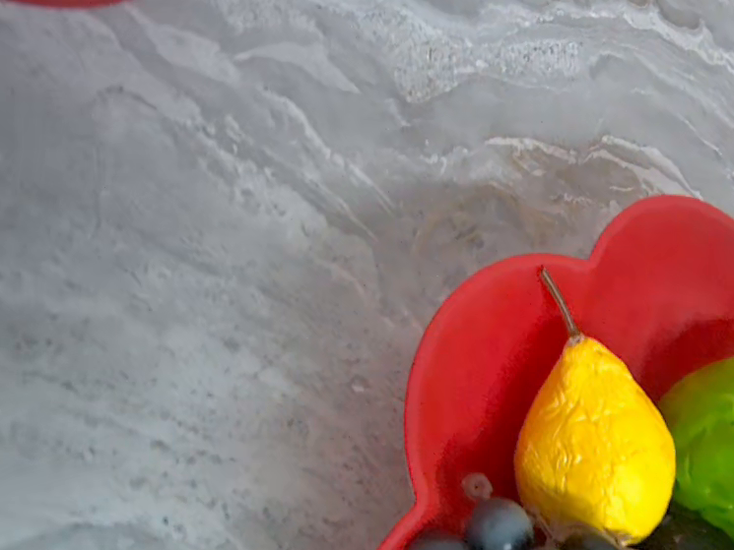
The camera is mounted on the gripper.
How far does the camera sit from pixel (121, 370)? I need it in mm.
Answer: ~203 millimeters
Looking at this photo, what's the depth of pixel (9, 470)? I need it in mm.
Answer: ~188 millimeters
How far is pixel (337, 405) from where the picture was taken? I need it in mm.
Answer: ~214 millimeters
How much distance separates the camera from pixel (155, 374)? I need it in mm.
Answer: ~204 millimeters
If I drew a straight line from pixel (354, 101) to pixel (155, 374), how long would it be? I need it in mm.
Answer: ~106 millimeters
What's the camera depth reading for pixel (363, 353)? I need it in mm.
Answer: ~222 millimeters
